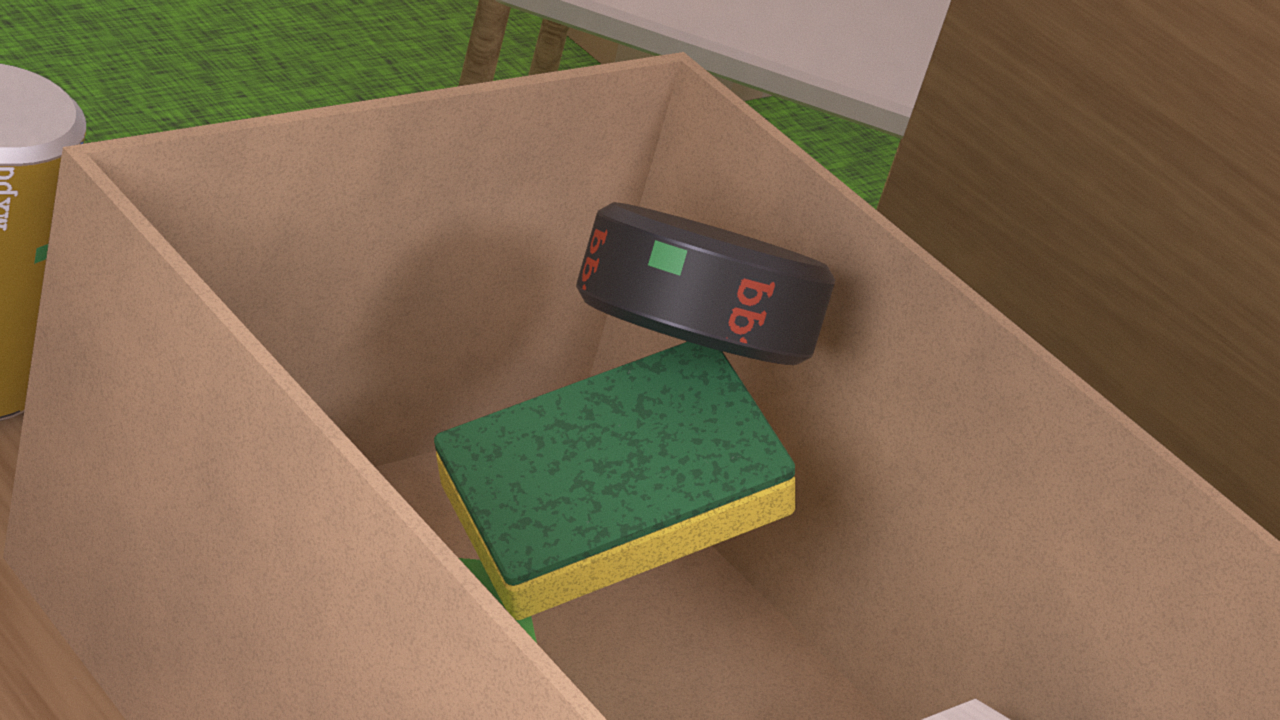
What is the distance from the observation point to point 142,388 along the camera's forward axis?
2.686 feet

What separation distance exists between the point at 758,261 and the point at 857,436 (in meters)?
0.112

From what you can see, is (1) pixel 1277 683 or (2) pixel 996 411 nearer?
(1) pixel 1277 683

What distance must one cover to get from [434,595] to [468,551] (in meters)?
0.271

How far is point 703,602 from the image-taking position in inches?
39.12

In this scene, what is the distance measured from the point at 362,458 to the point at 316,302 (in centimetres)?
21.0

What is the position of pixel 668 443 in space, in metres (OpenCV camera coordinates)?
(0.010, 0.028, 0.877)

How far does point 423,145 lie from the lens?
923mm

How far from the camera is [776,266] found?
0.865 metres

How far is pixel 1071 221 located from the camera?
1.390m

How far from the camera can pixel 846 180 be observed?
119.01 inches

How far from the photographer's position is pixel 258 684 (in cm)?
79.8

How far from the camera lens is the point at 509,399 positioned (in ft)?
3.411

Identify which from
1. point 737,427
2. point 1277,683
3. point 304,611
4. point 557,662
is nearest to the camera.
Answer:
point 304,611

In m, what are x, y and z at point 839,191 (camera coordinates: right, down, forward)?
(0.071, -0.060, 0.931)

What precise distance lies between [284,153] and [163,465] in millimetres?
125
